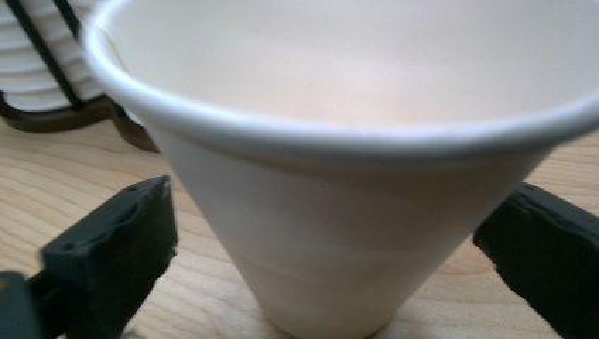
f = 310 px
Can you tell how far the wooden counter at (64,182) is from the camera? No need to be exact.
Answer: 18 cm
Between the point at (348,319) and the wooden counter at (64,182), what's the distance? No need to be exact.
Answer: 18 cm
Next: depth of the point at (19,105) minus depth of the point at (348,319). No need to be exact.
Answer: 13 cm
Can you tell how far the point at (294,61) is from the camera? No need to be exact.
Answer: 9 cm
how far is it the point at (517,232) to the point at (157,164)
No need to be exact.
Answer: 18 cm
